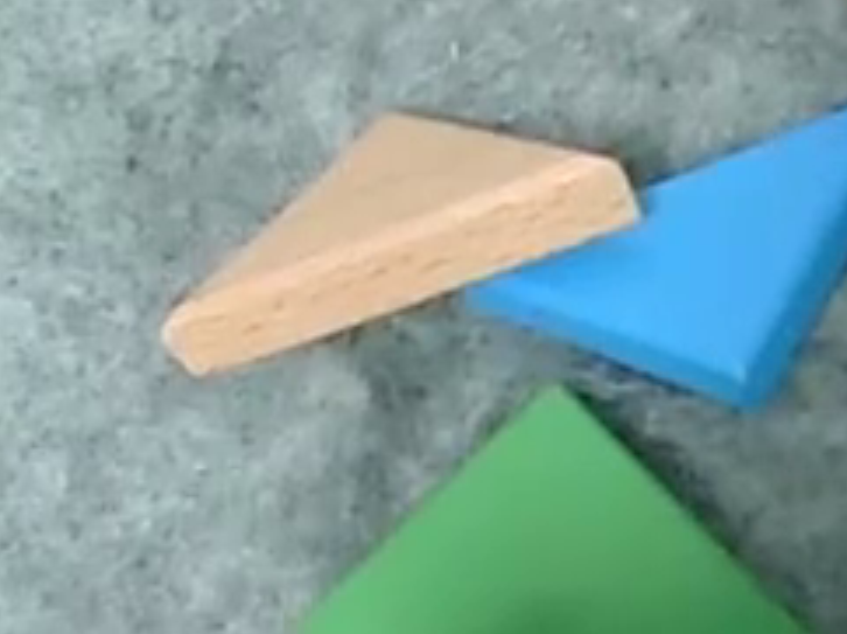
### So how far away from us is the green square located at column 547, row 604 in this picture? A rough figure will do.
14 centimeters

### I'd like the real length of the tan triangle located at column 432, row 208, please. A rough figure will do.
4 centimeters

